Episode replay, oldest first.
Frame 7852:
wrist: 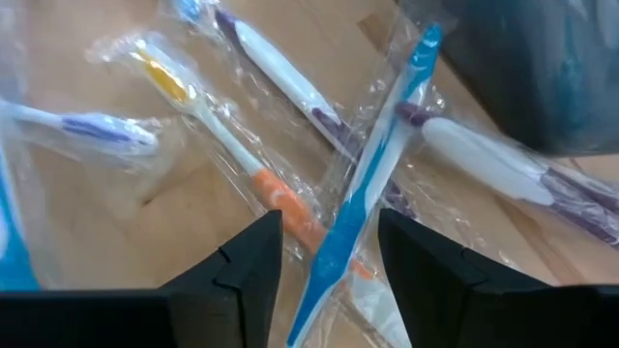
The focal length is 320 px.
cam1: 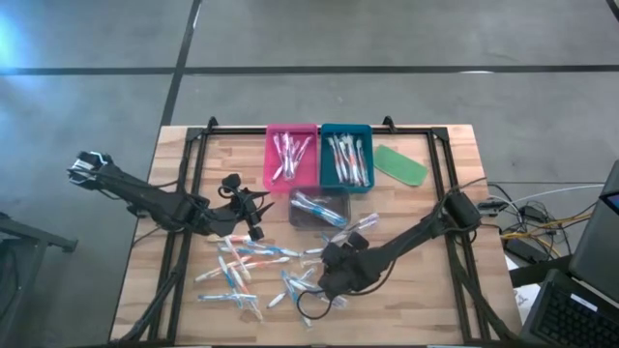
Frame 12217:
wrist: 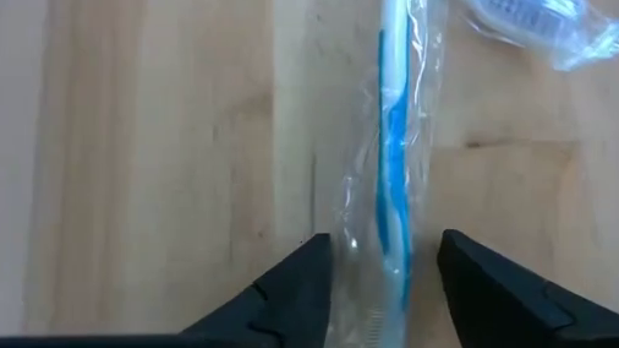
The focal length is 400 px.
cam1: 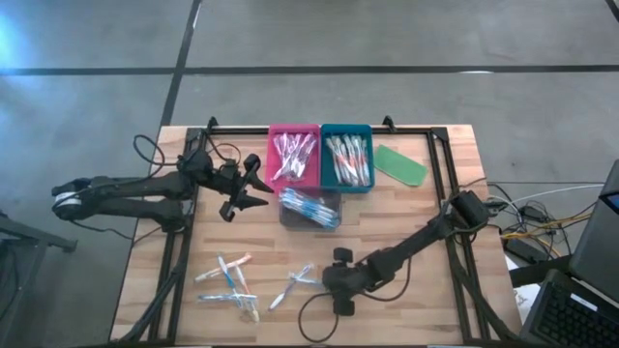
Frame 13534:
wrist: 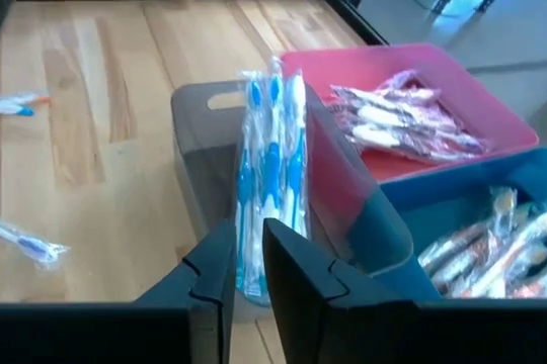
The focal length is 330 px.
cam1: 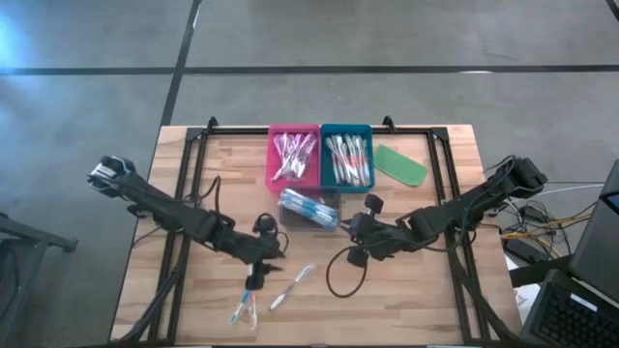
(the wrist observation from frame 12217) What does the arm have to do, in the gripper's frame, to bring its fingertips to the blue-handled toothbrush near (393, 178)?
0.1 inches to the left / 1.1 inches up / 0.6 inches back
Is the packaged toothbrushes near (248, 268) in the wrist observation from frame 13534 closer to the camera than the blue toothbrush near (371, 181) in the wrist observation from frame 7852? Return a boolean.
False
